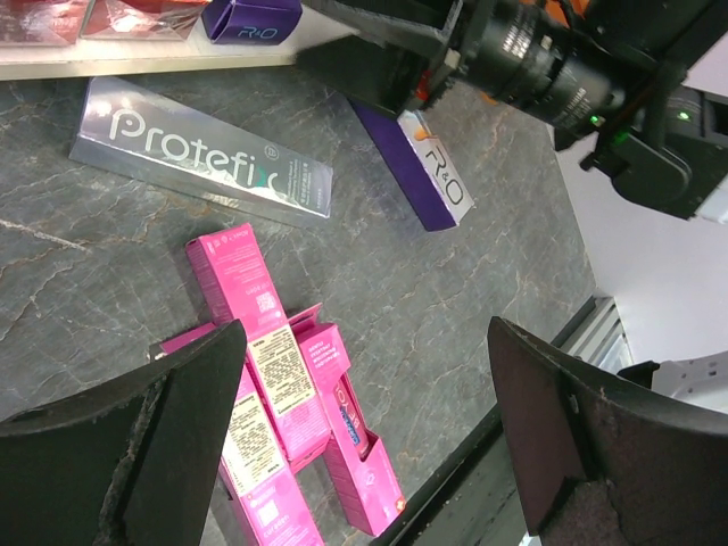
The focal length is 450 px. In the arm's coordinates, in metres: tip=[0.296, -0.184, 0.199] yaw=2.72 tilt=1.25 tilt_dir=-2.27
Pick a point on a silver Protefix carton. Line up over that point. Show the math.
Silver Protefix carton: at (205, 154)
Spot straight below the gripper: (180, 363)
Gap right in the picture ≈ -0.013 m, after correcting for the viewing angle (in raw pixels, the point is right of the landing spot)
Gap up in the picture ≈ 0.128 m
Picture right, in the arm's axes = (cos(yaw), sin(yaw)) = (cos(2.72), sin(2.72)) = (-0.912, 0.409)
Picture up, in the arm's axes = (-sin(yaw), cos(yaw)) = (-0.409, -0.912)
Move = gap right · picture right + gap up · picture up = -0.013 · (-0.912, 0.409) + 0.128 · (-0.409, -0.912) = (-0.040, -0.122) m
New position = tip + move = (0.296, -0.184) + (-0.040, -0.122) = (0.256, -0.306) m
Distance to move = √((-0.040)² + (-0.122)²) = 0.128 m
Lined up before moving (within 0.02 m)? 0.128 ≥ 0.02, so no
